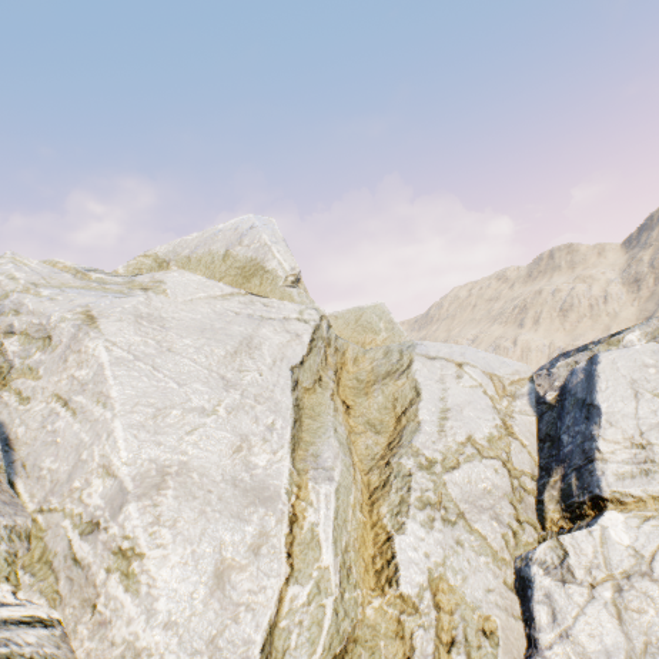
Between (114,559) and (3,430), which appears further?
(3,430)

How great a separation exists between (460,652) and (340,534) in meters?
2.02

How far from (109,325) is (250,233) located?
15.9 ft

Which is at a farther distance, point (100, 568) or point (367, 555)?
point (367, 555)

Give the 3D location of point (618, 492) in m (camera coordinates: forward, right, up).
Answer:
(6.49, 4.32, -2.44)

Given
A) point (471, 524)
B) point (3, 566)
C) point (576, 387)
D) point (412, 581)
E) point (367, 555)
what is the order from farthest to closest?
point (576, 387)
point (471, 524)
point (367, 555)
point (412, 581)
point (3, 566)

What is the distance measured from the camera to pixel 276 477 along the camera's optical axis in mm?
6365

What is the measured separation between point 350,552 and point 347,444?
2.04 m

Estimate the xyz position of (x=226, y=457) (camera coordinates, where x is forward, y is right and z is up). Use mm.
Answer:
(6336, -1366, -1723)

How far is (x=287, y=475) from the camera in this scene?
645cm

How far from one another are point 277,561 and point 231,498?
0.95m

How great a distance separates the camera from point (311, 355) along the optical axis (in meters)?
9.02

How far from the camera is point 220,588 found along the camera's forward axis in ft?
16.6

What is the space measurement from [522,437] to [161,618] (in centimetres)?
712

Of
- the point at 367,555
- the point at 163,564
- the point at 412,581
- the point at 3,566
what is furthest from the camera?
the point at 367,555

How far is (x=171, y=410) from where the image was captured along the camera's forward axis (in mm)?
6630

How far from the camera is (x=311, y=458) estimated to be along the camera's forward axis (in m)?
7.16

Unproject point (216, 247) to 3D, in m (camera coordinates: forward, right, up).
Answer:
(11.42, -2.72, 2.01)

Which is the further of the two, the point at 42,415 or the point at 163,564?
the point at 42,415

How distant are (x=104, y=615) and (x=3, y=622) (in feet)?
3.16

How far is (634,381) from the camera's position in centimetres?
758

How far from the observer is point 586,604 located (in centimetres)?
565

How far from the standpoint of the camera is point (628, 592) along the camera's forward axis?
18.2 ft
